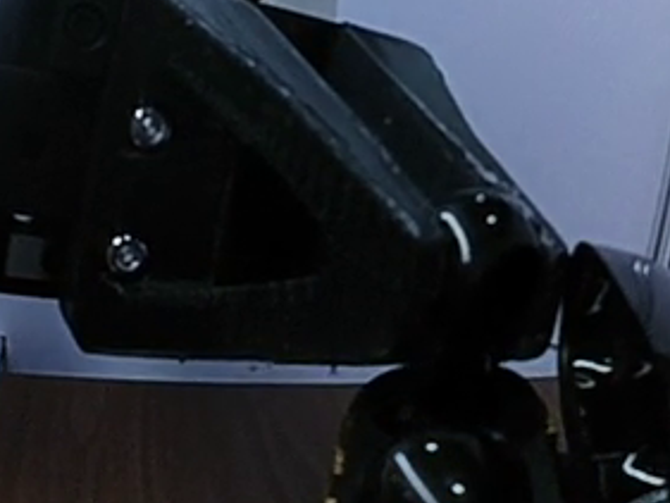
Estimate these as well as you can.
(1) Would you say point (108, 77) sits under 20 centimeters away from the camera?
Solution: yep
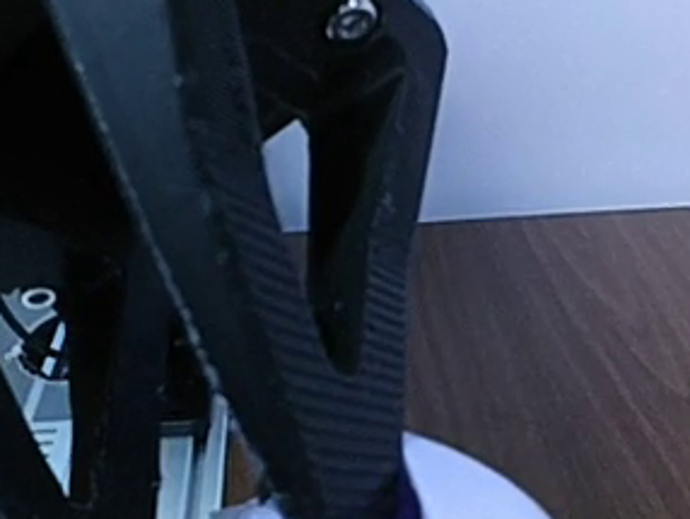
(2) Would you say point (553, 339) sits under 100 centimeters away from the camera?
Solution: yep
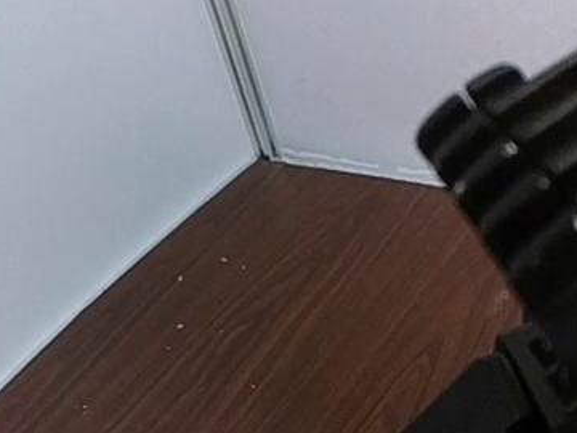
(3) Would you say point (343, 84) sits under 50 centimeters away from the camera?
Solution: nope
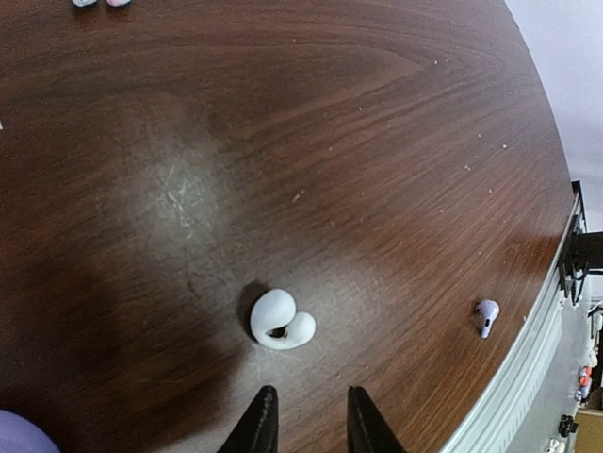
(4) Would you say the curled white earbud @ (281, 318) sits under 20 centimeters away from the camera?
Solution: yep
